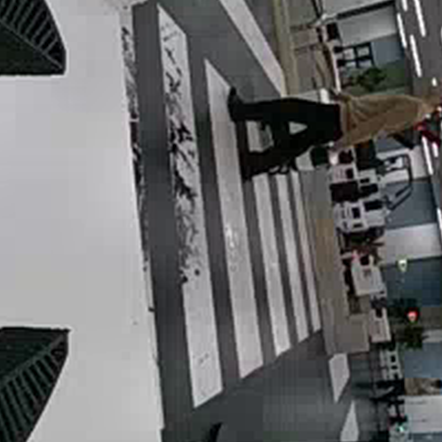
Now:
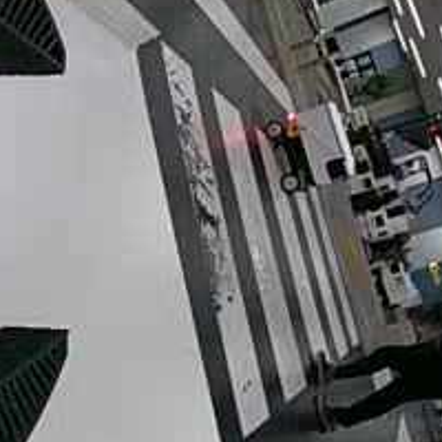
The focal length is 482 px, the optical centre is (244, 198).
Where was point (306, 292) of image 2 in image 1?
[274, 274]
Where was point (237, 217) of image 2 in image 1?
[214, 192]
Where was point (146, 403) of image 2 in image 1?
[86, 366]
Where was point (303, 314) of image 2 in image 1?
[269, 296]
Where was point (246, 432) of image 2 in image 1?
[197, 402]
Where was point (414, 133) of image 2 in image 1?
[401, 131]
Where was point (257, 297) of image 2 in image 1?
[224, 272]
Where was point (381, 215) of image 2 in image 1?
[358, 207]
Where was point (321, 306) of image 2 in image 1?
[287, 289]
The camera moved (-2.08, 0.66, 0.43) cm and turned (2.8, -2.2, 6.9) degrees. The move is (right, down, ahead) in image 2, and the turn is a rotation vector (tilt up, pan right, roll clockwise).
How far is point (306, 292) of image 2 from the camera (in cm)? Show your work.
Same point in image 1: (274, 274)
Lens distortion: small
Without the rotation = (274, 274) rotated by (-2.8, 2.2, -6.9) degrees = (303, 293)
Shift in x = 303 − 306 = -3 px, too small to triangulate
Depth ≈ 431.3 cm
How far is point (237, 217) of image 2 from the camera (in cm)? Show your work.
Same point in image 1: (214, 192)
Lens distortion: small
Without the rotation = (214, 192) rotated by (-2.8, 2.2, -6.9) degrees = (233, 218)
Shift in x = 233 − 237 = -4 px, too small to triangulate
Depth ≈ 323.9 cm
